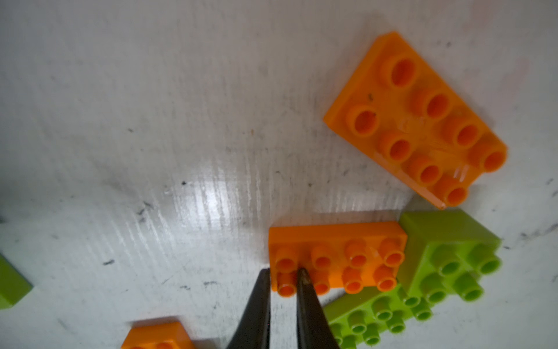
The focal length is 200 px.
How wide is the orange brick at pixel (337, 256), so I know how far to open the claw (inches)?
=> 1.2
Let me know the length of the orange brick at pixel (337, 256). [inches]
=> 2.5
